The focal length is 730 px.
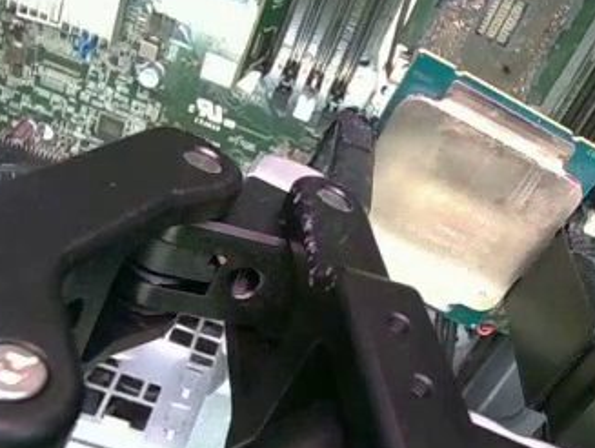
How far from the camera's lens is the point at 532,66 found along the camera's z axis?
282mm

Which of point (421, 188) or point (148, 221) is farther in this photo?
point (421, 188)

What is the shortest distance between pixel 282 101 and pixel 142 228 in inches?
8.13

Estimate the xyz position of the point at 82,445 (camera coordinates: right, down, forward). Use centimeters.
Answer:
(-9.1, 9.5, 32.3)

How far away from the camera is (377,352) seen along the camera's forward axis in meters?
0.078

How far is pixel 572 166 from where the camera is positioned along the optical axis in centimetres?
13.7

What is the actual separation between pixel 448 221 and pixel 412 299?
0.058 m

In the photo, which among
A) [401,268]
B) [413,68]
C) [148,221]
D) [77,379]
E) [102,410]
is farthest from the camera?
[102,410]

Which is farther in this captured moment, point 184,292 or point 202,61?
point 202,61

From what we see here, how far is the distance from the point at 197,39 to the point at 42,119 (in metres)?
0.081

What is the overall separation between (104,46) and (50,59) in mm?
25

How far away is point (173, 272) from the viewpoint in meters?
0.103

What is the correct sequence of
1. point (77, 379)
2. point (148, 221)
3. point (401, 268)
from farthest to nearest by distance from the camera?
point (401, 268)
point (148, 221)
point (77, 379)

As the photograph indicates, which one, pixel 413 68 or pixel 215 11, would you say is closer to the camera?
pixel 413 68

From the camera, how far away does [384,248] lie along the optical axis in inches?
5.93

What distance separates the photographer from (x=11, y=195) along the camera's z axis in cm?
8.3

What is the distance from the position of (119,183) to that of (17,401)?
3.8 centimetres

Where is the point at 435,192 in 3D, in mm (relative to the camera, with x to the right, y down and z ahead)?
(27, -6, 142)

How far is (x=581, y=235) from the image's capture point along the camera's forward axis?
0.145 meters

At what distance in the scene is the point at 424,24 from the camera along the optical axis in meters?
0.280

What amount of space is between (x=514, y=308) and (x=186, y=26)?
200 mm

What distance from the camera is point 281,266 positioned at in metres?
0.107

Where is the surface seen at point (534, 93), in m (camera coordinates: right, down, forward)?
(0.097, -0.054, 0.289)
